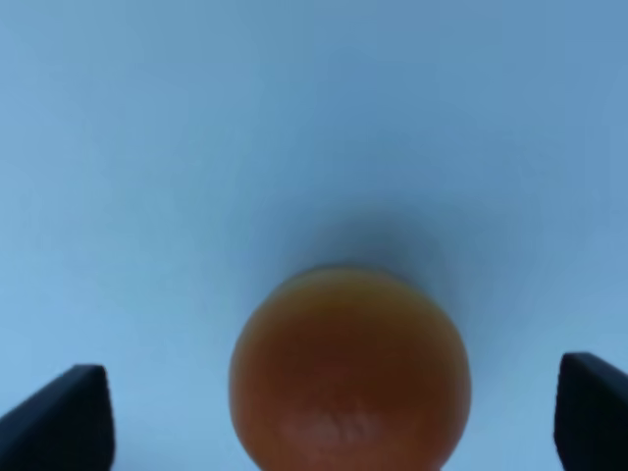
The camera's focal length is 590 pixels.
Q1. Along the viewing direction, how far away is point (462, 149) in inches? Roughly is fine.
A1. The depth is 7 in.

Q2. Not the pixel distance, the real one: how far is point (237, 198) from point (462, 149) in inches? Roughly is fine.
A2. Best guess: 3 in.

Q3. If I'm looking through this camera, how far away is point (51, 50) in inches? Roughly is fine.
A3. Somewhere near 7 in.

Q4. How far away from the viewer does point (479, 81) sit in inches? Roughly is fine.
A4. Looks like 7 in.

